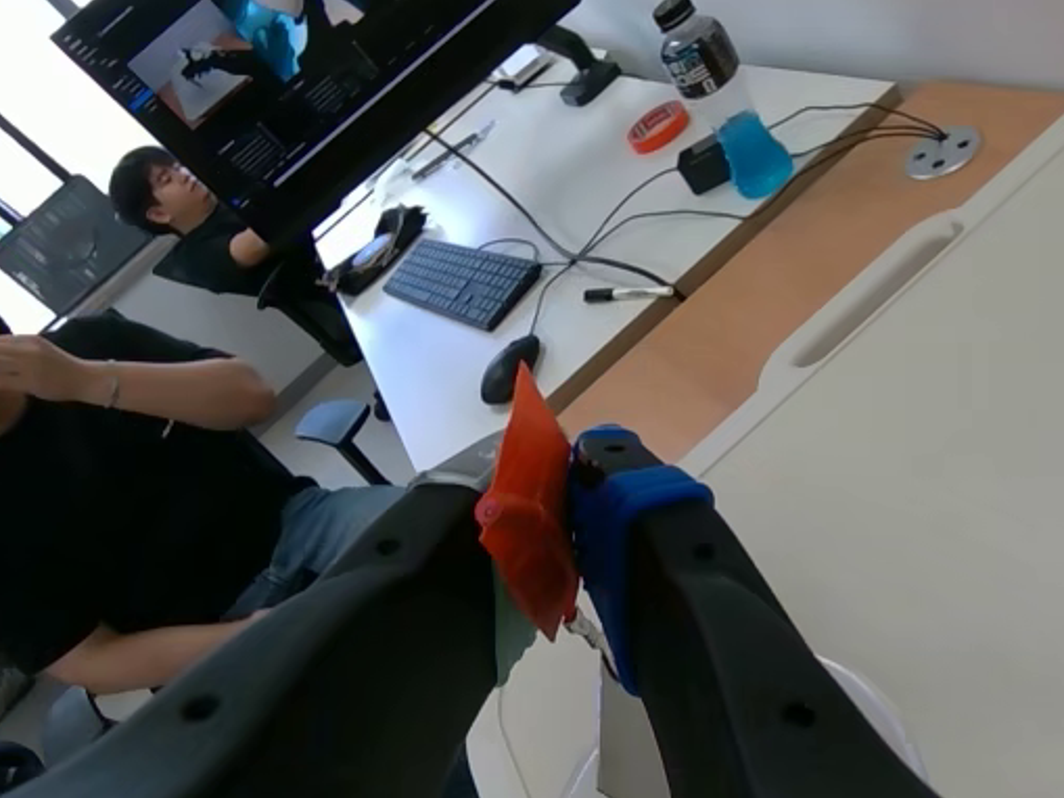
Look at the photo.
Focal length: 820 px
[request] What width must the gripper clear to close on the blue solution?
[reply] Roughly 5.5 cm.
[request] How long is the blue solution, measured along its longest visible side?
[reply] Roughly 9.2 cm.
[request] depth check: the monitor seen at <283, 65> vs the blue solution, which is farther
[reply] The monitor.
